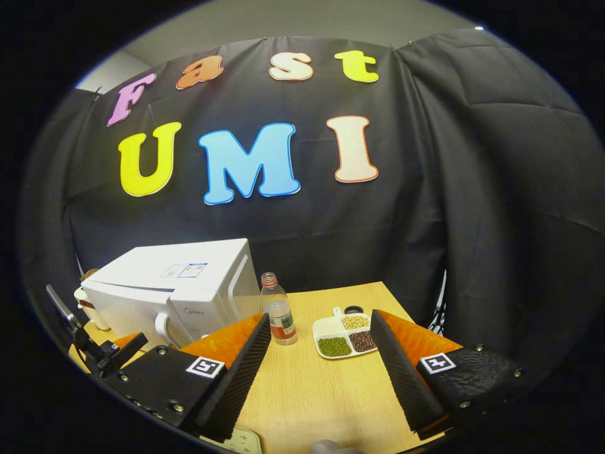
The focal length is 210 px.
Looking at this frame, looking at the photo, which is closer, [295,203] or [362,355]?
[362,355]

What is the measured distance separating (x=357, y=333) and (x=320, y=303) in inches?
7.10

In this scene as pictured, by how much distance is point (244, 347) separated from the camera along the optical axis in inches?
3.58

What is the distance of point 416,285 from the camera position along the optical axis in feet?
2.128

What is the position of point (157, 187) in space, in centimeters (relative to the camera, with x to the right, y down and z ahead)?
(-54.3, -16.7, 59.2)

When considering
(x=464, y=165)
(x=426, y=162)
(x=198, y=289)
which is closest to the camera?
(x=198, y=289)

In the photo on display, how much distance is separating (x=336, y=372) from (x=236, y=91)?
1.021 m

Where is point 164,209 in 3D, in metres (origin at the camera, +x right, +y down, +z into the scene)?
(-0.505, -0.077, 0.609)

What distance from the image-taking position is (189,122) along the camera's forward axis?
574mm

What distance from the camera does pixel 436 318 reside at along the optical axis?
0.638m

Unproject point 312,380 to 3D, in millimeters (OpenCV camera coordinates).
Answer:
(11, 343, 287)

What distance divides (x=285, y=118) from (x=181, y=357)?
0.740 m

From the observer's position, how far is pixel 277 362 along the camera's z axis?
0.343 meters

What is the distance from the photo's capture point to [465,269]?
1.687 ft

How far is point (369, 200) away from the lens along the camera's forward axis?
641mm

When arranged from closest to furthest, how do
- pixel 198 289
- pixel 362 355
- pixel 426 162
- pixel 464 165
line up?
pixel 198 289, pixel 362 355, pixel 464 165, pixel 426 162

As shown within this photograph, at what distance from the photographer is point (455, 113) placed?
1.522 ft

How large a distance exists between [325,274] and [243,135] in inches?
24.10

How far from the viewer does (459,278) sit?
0.531m

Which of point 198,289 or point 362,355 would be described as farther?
point 362,355

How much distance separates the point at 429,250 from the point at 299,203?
0.501 m

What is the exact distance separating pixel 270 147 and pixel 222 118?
0.788ft
